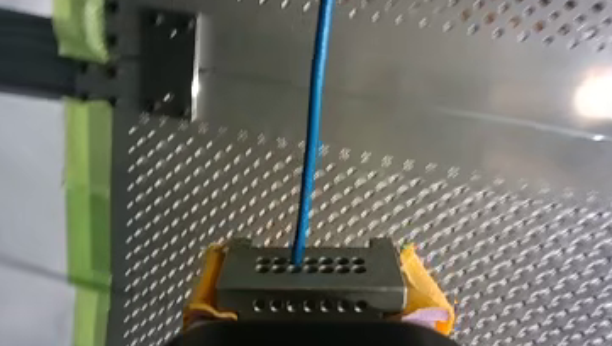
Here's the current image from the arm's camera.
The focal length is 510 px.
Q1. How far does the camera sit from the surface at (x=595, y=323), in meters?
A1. 0.482

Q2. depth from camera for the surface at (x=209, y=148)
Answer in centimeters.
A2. 50.1

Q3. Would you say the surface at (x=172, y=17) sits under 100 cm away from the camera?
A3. yes

